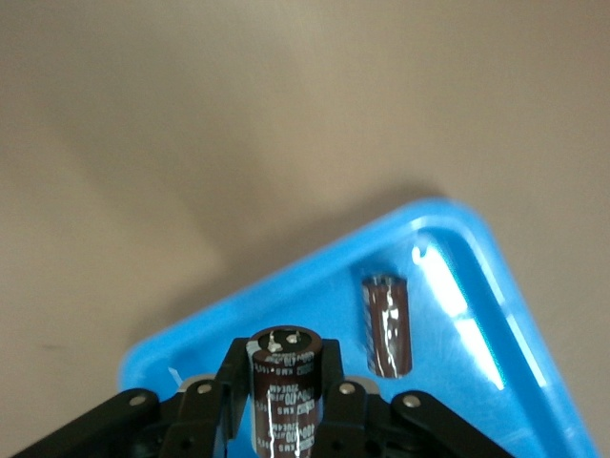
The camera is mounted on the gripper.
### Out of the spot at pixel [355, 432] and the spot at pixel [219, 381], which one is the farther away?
spot at pixel [219, 381]

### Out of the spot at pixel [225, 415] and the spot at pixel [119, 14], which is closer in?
spot at pixel [225, 415]

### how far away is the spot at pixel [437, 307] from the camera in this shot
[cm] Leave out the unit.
24.5

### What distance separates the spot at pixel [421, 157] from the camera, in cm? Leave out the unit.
23.4

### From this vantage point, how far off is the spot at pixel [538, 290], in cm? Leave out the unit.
24.0

